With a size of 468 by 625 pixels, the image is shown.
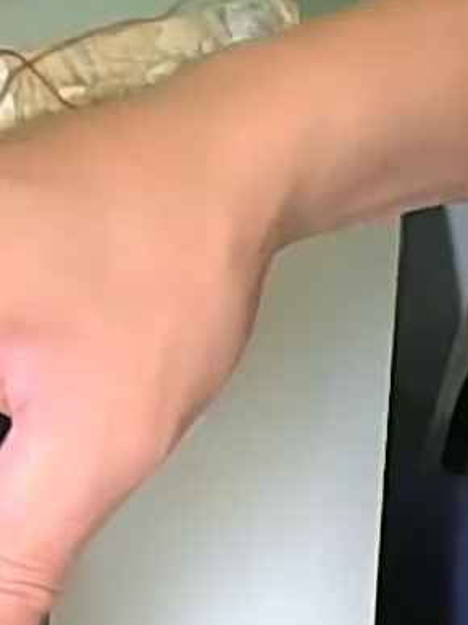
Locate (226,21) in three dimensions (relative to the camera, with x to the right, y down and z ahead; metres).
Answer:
(-0.002, -0.103, 0.401)

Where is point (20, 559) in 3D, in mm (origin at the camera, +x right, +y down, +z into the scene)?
(-40, 47, 214)

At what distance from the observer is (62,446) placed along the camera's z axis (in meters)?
0.215

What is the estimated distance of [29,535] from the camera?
21.4 centimetres

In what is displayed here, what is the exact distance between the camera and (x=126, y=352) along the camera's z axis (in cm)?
21.4

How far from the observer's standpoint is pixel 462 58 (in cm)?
25.0

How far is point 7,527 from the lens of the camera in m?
0.215

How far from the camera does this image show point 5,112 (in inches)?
15.19

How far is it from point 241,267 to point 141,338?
0.028 metres

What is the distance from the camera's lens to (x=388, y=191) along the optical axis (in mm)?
263

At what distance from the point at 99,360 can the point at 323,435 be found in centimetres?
11.0

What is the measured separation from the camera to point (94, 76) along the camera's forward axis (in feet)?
1.286

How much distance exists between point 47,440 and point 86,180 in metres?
0.050

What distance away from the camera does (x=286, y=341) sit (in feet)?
1.012

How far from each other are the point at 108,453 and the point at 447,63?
11.4 centimetres

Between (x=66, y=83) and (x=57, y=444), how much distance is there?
20.2 centimetres

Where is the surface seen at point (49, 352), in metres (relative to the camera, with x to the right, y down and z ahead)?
(-0.035, 0.008, 0.216)
